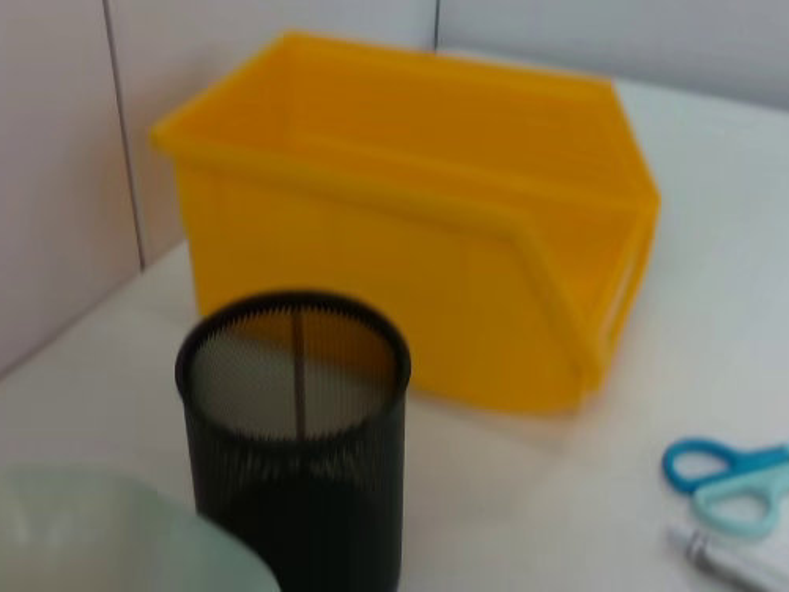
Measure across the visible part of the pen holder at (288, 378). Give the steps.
Real size ≈ 7.2 cm
Opposite edges: (189, 442), (402, 442)
Size in the image = 402 - 189 = 213 px
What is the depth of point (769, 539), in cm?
38.9
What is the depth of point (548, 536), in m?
0.395
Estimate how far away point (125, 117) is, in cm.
51.1
